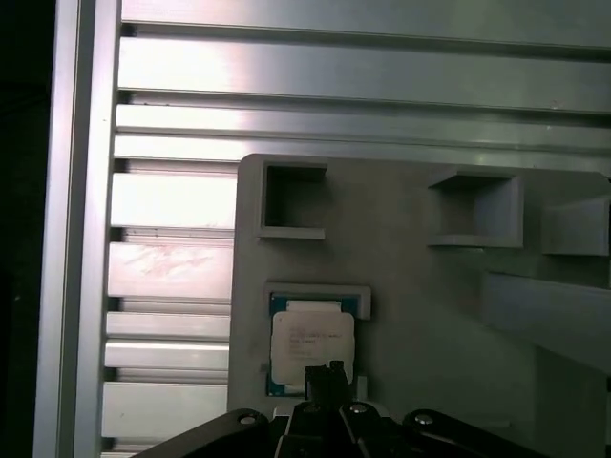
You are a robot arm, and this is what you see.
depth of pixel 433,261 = 21.5 cm
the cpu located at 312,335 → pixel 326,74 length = 14.9 cm
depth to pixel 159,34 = 22.1 cm
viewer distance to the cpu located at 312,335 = 19.7 cm
